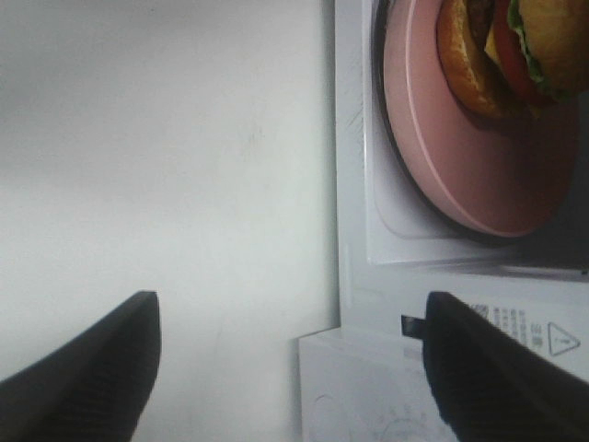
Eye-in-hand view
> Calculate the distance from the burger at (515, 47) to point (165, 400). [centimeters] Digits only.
28.2
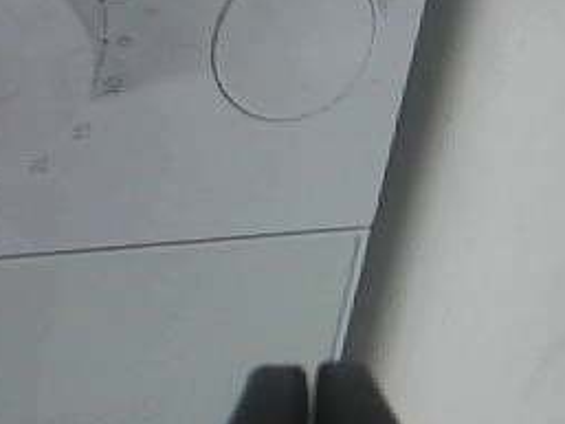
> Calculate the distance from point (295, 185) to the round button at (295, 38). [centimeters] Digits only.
3.5
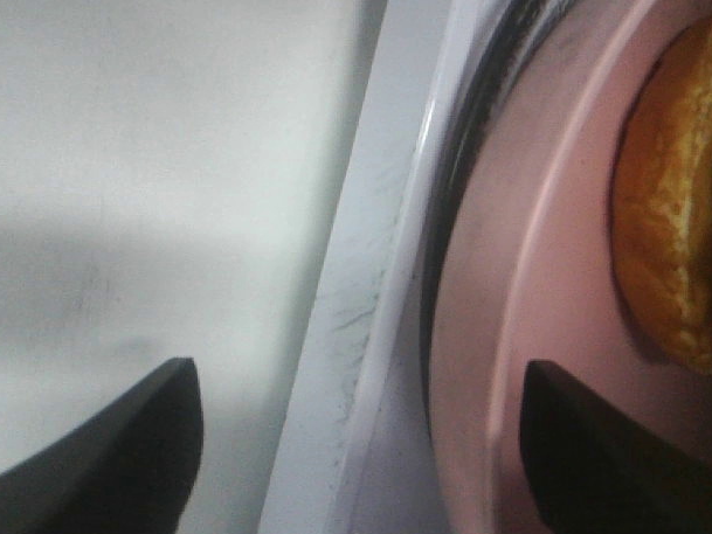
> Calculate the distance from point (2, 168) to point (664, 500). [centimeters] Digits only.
13.9
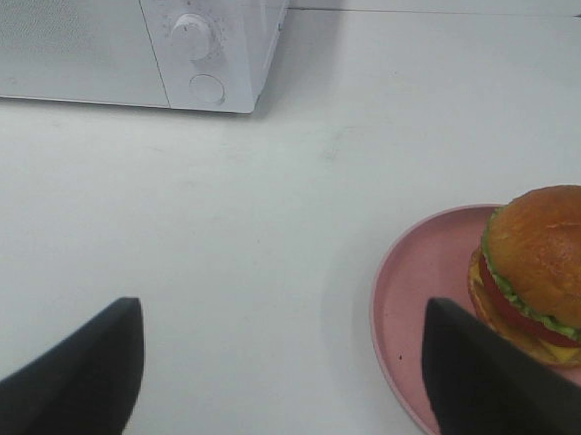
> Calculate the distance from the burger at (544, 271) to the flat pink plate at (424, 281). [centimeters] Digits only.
10.5
